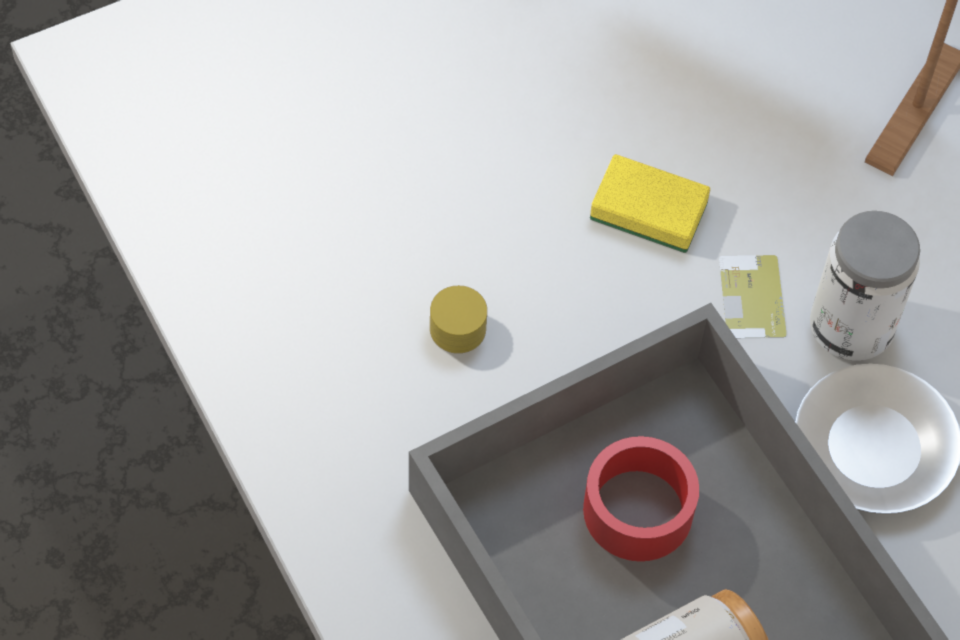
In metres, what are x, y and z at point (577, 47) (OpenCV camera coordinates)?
(0.094, -0.262, 2.297)

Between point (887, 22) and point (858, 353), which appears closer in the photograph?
point (858, 353)

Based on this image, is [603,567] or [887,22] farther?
[887,22]

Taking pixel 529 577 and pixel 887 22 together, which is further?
pixel 887 22

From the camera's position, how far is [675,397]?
2109mm

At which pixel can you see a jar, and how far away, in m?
[865, 285], 2.025 m

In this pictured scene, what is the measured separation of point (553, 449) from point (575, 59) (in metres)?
0.421

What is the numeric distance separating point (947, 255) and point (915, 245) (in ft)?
0.566

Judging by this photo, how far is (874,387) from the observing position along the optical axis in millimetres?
2110

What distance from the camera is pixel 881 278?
2.015 m

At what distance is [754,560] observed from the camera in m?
2.033

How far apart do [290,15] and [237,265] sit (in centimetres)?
28.5

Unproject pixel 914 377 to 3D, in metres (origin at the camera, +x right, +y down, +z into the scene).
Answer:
(0.383, 0.051, 2.106)

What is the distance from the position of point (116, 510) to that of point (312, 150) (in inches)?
36.83

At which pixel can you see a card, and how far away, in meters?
[752,296], 2.165 meters

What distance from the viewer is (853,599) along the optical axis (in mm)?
2018

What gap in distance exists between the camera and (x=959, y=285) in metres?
2.178

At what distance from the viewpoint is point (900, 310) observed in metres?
2.076

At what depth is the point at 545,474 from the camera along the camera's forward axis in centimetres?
206.7
